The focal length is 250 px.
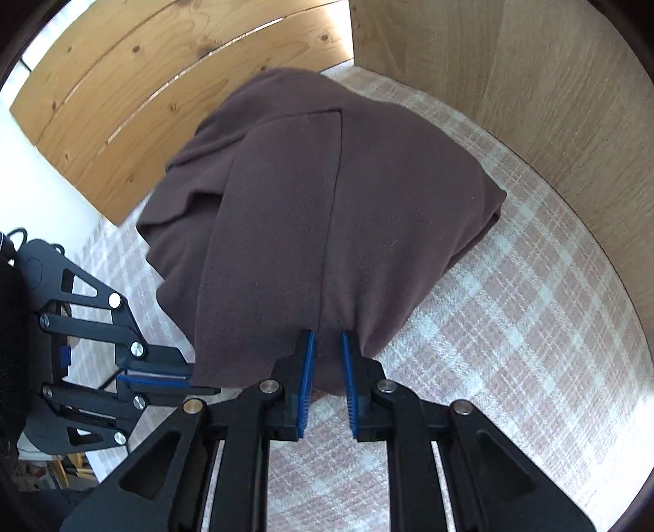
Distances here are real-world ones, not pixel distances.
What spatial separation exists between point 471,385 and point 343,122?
0.172 metres

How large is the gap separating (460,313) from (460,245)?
4.7 cm

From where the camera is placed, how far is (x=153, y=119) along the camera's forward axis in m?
0.201

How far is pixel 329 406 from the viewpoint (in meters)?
0.140

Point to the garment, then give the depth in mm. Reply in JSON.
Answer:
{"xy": [327, 184], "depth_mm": 118}

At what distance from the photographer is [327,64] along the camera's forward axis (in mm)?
252

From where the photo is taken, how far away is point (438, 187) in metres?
0.110

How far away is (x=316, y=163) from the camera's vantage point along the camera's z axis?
0.121 meters

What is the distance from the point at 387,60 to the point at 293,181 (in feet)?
0.759

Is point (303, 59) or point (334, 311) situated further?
point (303, 59)

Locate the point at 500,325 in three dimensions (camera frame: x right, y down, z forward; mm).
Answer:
(109, 32, 131)

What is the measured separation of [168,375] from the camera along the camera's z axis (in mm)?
104

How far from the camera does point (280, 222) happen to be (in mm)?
119

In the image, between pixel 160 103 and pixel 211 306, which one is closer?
pixel 211 306

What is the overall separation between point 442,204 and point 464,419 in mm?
93

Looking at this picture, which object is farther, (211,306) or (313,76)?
(313,76)

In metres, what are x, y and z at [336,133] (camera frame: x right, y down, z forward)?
(0.005, -0.077, 0.123)

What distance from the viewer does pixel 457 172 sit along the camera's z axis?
0.111 metres
